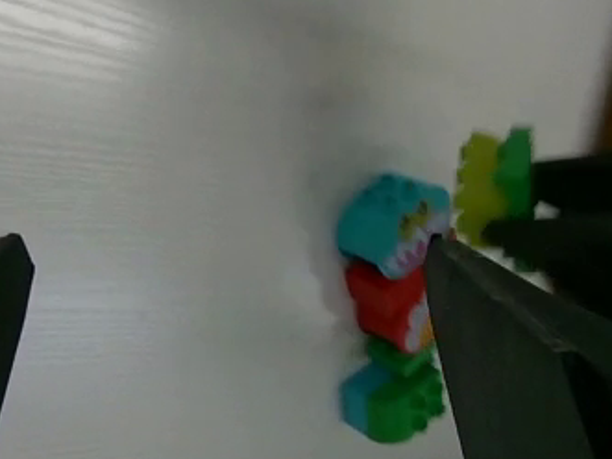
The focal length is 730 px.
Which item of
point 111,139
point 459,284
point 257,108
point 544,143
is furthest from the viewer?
point 544,143

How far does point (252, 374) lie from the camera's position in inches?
15.33

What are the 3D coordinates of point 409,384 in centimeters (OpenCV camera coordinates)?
(6.0, 8.9, 43.8)

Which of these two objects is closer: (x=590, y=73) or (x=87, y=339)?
(x=87, y=339)

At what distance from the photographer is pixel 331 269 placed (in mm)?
408

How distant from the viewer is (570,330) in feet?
0.317

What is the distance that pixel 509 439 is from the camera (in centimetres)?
10.8

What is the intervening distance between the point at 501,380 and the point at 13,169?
8.40 inches

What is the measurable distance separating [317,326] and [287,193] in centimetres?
8.7

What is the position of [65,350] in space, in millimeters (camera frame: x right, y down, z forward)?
(-102, 51, 306)

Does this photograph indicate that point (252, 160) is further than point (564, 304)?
Yes

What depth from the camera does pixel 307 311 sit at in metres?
0.405

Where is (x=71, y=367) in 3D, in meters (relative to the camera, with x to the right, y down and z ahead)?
(-0.101, 0.059, 0.310)

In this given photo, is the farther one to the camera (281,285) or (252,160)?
(281,285)

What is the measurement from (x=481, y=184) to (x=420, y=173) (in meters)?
0.121

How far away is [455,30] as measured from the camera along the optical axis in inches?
16.68

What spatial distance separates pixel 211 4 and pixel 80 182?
0.094 m

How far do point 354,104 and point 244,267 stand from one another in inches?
4.07

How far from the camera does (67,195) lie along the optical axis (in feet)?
0.932

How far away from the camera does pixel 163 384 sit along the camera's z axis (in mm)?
348

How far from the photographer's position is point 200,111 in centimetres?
31.7

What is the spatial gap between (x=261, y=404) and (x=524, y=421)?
12.26 inches

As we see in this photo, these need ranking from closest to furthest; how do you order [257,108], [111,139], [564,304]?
[564,304] < [111,139] < [257,108]
